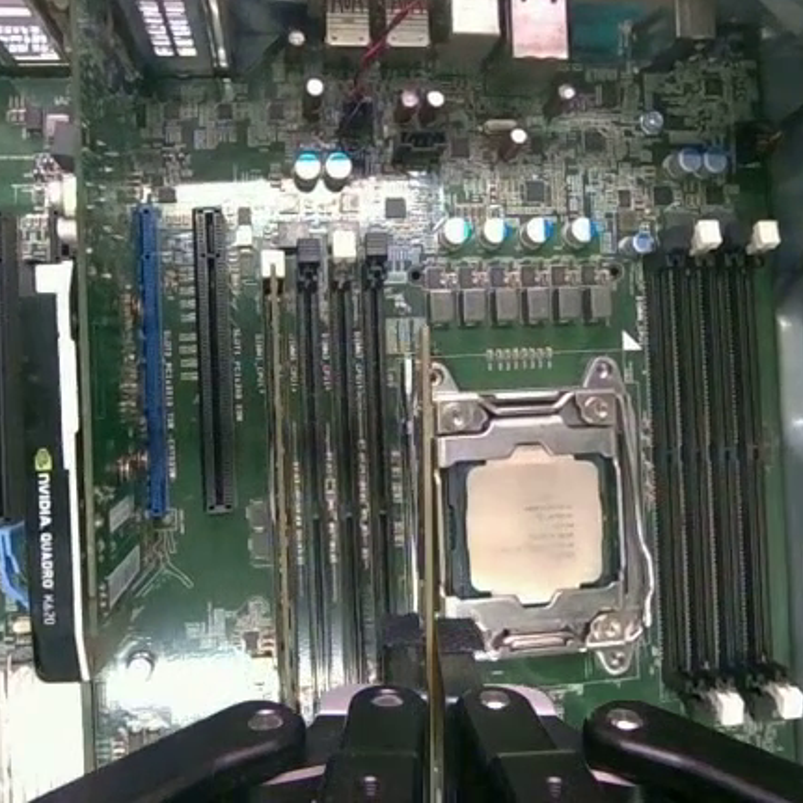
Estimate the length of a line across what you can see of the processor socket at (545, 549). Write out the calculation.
Actual size ≈ 8.3 cm
Edges: (538, 389), (550, 653)
Size in the image = √((550 − 538)² + (653 − 389)²) = 264 px
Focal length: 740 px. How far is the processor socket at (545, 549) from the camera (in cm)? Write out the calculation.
Distance = focal length × actual size ÷ size in the image = 740 × 8.3 ÷ 264 = 23.3 cm
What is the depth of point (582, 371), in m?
0.239
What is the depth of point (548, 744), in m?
0.100
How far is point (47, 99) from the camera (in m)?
0.221
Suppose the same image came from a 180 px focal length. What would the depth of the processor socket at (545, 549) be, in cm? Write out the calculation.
Distance = focal length × actual size ÷ size in the image = 180 × 8.3 ÷ 264 = 5.7 cm
